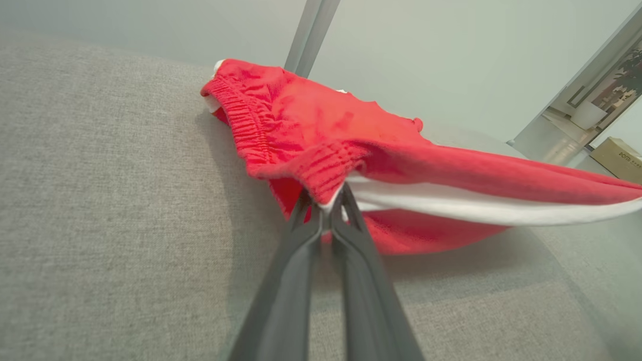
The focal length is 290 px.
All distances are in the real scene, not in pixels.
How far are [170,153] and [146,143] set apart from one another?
0.016m

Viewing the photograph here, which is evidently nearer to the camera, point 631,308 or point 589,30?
point 631,308

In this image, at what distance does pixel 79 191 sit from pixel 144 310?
0.072m

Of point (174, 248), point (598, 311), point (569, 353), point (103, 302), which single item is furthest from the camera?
point (598, 311)

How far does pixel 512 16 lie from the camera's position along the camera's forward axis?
73.9 cm

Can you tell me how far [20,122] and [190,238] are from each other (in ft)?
0.400

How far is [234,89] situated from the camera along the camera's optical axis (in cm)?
19.6

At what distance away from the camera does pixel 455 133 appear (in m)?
0.480

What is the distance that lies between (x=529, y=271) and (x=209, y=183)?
280 mm

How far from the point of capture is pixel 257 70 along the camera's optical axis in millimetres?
221

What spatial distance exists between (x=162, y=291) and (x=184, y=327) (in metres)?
0.019

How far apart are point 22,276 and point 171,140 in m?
0.107

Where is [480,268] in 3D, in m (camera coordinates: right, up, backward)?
(0.126, -0.069, -0.228)

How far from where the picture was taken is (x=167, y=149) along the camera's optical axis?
0.181 m

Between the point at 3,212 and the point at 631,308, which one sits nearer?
the point at 3,212

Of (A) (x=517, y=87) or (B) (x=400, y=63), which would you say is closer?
(B) (x=400, y=63)

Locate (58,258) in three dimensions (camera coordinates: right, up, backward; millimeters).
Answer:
(-110, -33, -116)

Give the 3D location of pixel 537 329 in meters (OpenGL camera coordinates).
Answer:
(0.159, -0.110, -0.210)

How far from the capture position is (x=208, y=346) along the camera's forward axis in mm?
118

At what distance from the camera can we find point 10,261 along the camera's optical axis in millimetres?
107

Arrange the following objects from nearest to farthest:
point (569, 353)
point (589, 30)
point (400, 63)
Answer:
point (569, 353) < point (400, 63) < point (589, 30)

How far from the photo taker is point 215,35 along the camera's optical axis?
0.544 m

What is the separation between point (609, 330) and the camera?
0.254m
